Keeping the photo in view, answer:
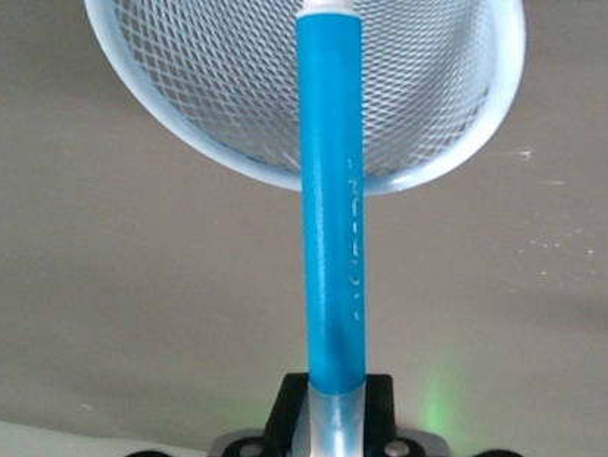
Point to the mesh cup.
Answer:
[168,80]

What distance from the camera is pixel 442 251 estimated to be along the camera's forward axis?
1.098 ft

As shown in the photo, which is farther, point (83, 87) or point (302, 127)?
point (83, 87)

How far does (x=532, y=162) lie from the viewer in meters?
0.261

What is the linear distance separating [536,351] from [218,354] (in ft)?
0.931

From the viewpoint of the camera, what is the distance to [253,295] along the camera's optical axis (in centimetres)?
43.2

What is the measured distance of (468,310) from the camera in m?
0.382

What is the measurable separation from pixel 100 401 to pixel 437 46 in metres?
0.719

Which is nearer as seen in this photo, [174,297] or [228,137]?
[228,137]

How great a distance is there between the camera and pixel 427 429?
600 millimetres

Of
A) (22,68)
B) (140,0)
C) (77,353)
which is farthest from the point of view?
(77,353)

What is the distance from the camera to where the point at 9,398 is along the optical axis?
840mm

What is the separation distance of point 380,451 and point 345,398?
0.031 m

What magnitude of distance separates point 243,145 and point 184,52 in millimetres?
27

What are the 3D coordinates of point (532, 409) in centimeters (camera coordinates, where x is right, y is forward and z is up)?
(20.6, 49.8, -16.3)

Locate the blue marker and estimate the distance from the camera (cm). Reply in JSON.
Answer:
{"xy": [331, 213], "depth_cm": 13.5}

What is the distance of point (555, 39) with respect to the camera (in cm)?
20.8

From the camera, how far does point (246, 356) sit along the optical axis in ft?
1.741

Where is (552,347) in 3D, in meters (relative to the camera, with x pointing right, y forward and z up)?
(0.180, 0.398, -0.086)
